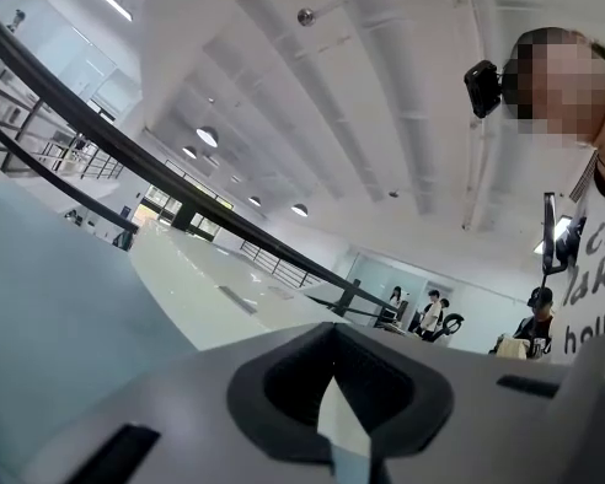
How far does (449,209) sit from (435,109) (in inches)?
102.08

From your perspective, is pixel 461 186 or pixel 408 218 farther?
pixel 408 218

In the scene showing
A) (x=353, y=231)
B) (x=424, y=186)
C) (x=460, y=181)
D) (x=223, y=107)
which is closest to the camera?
(x=460, y=181)

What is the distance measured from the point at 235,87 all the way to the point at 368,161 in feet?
11.259

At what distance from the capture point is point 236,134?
4.818 meters

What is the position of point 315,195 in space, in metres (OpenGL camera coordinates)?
(0.456, 1.715, -6.737)

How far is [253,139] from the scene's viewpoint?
4.822 m

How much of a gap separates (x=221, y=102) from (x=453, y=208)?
6189 mm

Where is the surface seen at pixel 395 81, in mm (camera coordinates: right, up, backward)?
(1224, 2289, -1886)

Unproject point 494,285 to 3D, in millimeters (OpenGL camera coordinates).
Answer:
(4142, -1024, -2717)

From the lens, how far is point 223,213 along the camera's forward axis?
744 millimetres

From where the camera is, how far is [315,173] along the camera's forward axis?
5.105m

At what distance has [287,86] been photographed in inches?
115.31

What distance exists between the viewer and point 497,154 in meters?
1.593

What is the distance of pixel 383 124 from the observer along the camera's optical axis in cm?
275.3

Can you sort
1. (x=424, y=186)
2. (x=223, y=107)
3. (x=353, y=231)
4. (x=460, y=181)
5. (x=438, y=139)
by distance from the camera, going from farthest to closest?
(x=353, y=231) → (x=223, y=107) → (x=424, y=186) → (x=460, y=181) → (x=438, y=139)

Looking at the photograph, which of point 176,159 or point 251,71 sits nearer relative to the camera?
point 251,71

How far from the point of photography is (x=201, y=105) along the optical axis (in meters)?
4.081

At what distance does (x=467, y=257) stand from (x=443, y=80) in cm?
378.9

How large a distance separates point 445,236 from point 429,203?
3.186ft

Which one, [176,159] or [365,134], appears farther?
[176,159]

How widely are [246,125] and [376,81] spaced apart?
11.668 feet

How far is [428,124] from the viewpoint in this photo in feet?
7.147
